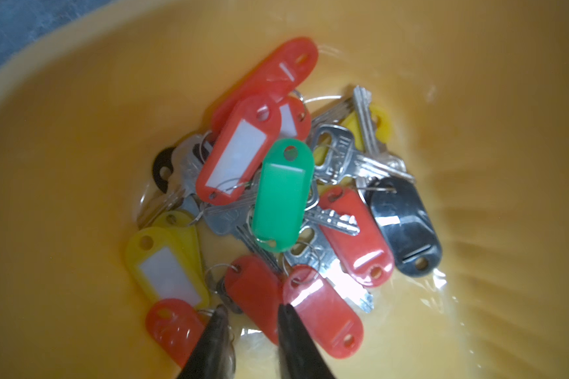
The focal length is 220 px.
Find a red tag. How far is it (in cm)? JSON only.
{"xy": [252, 287], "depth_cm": 10.2}
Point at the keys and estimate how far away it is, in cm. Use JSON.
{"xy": [335, 153], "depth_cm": 10.2}
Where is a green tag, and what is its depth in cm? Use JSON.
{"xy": [281, 194], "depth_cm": 9.7}
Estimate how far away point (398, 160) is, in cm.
10.3
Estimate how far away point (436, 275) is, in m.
0.110
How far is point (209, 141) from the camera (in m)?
0.099
